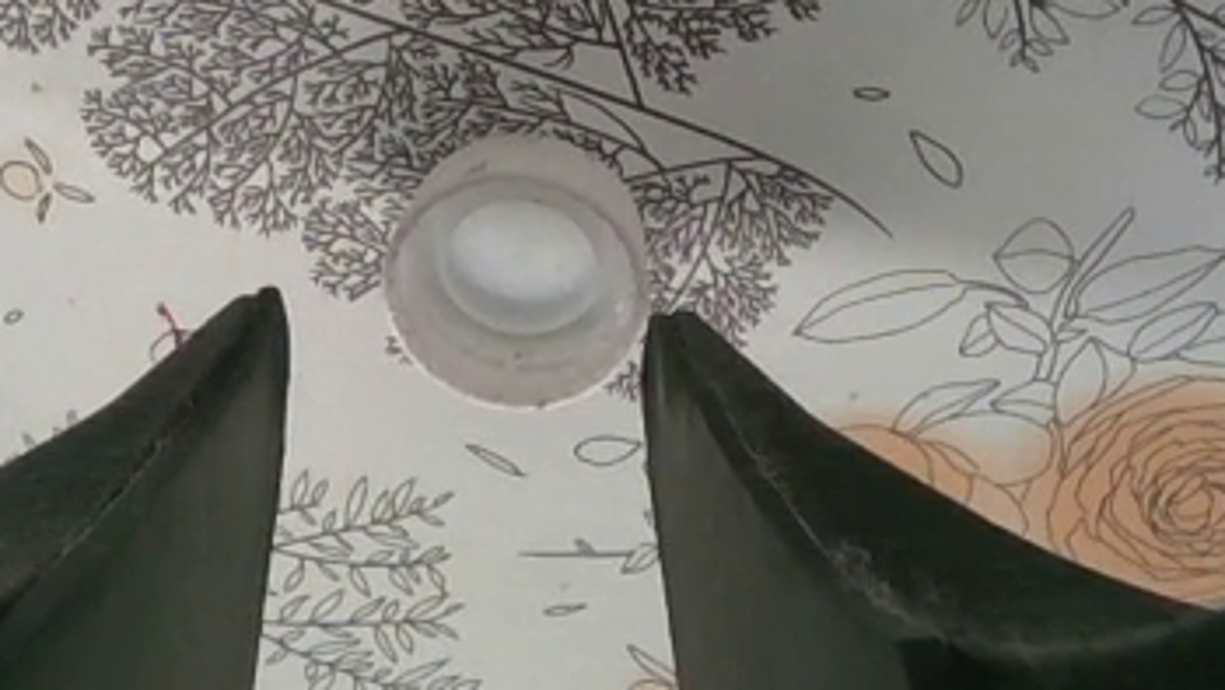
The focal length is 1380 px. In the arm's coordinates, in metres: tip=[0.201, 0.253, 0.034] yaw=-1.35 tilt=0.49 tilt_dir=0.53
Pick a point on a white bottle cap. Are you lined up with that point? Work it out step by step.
White bottle cap: at (516, 264)
Going straight down, the gripper lands at: (477, 291)
Error right in the image ≈ 0.004 m
Error up in the image ≈ 0.003 m
Image right, in the arm's axes = (cos(yaw), sin(yaw)) = (cos(-1.35), sin(-1.35)) = (0.219, -0.976)
Image up, in the arm's axes = (-sin(yaw), cos(yaw)) = (0.976, 0.219)
Move = error right · image right + error up · image up = 0.004 · (0.219, -0.976) + 0.003 · (0.976, 0.219) = (0.004, -0.003) m
Goal = tip + move = (0.201, 0.253) + (0.004, -0.003) = (0.205, 0.250) m
Distance to move = √(0.004² + (-0.003)²) = 0.005 m
Lined up (within 0.02 m)? 0.005 < 0.02, so yes
